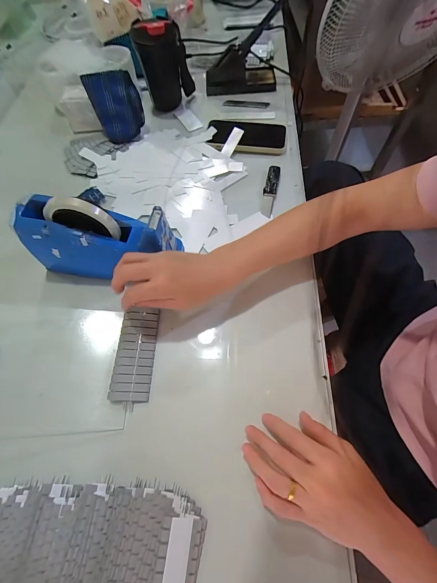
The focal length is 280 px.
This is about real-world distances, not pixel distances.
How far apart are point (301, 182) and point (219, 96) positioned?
334 millimetres

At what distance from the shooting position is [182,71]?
595 mm

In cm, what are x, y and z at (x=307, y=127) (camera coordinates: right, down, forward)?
(39.1, -71.7, 120.9)

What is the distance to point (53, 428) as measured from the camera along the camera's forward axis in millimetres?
339

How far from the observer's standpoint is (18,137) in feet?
1.912

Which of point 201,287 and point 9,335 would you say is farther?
point 9,335

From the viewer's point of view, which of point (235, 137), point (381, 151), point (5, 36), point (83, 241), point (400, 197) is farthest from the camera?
point (381, 151)

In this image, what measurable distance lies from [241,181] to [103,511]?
514 mm

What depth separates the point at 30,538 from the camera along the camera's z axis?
27.8 centimetres

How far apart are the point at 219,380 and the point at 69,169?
499 millimetres

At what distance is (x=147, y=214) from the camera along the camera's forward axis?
486 millimetres

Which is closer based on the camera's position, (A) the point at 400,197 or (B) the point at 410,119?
(A) the point at 400,197

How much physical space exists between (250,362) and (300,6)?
115.3 cm

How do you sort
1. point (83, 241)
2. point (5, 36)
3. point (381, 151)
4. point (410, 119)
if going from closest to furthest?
point (83, 241), point (5, 36), point (410, 119), point (381, 151)

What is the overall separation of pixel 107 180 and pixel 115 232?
214 mm

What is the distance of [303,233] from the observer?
366mm

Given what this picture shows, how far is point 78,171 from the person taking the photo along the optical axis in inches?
21.30

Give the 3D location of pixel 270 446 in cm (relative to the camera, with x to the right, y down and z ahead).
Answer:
(5.5, 16.1, 28.9)

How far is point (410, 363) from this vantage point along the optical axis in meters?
0.381

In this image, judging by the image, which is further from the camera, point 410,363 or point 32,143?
point 32,143

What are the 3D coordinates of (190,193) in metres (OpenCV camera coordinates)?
(-0.051, -0.178, 0.501)

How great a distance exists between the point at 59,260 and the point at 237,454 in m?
0.362

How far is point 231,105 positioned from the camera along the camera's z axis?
2.056 ft
